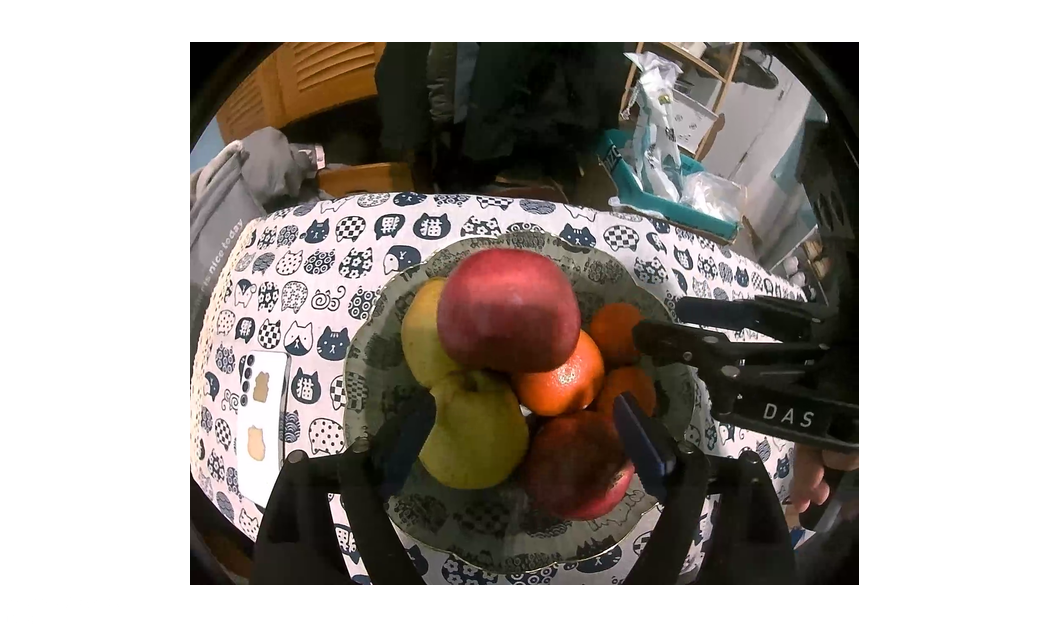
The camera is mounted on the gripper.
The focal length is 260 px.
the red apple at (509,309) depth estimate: 10cm
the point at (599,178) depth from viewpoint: 46cm
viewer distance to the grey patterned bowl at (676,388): 17cm
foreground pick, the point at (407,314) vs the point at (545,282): the point at (545,282)
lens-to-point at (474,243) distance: 19cm
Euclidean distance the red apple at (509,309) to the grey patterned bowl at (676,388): 15cm
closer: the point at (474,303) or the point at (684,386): the point at (474,303)
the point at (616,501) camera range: 11cm
